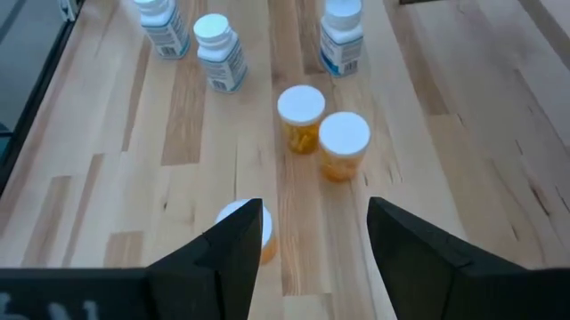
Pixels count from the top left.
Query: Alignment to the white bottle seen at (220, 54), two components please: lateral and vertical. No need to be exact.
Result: left: 9 centimetres and up: 6 centimetres
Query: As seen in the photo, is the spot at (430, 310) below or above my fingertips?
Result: below
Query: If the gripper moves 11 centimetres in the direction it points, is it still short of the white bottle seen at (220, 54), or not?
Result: yes
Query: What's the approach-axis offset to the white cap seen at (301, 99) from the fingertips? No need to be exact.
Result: approx. 19 centimetres
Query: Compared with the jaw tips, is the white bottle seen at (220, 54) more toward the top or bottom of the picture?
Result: top
